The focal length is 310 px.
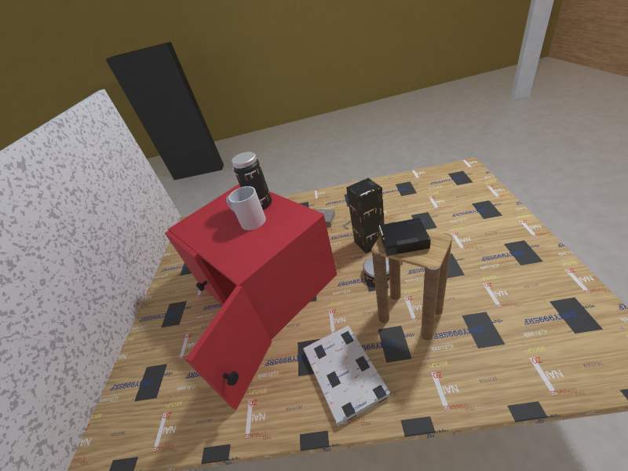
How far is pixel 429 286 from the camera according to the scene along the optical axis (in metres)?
0.61

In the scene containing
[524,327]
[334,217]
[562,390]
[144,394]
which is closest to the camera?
[562,390]

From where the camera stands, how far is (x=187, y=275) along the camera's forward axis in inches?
42.76

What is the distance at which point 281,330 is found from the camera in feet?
2.77

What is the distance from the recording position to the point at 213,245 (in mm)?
798

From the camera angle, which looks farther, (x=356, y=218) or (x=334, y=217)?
(x=334, y=217)

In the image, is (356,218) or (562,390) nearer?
(562,390)

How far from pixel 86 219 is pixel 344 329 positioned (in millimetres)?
777

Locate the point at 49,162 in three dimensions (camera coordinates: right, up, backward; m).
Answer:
(-0.674, 0.185, -0.784)

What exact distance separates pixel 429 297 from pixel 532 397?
0.28 metres

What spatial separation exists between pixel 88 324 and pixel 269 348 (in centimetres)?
48.0

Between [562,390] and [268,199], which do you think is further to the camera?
[268,199]

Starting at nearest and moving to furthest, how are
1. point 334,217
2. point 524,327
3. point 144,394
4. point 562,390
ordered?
point 562,390 → point 524,327 → point 144,394 → point 334,217

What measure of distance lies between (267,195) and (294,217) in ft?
0.36

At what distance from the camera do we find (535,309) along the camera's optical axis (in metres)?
0.75

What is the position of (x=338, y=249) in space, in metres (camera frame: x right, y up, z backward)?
(0.084, -0.046, -1.038)

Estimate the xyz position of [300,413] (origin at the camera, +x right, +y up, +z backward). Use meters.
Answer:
(-0.030, -0.391, -0.676)

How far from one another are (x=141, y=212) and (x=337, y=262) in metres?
0.74

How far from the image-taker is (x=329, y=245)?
0.87 metres

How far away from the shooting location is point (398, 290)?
2.695ft

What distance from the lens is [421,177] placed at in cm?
125.9

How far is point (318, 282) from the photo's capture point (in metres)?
0.89

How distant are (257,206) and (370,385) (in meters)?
0.50
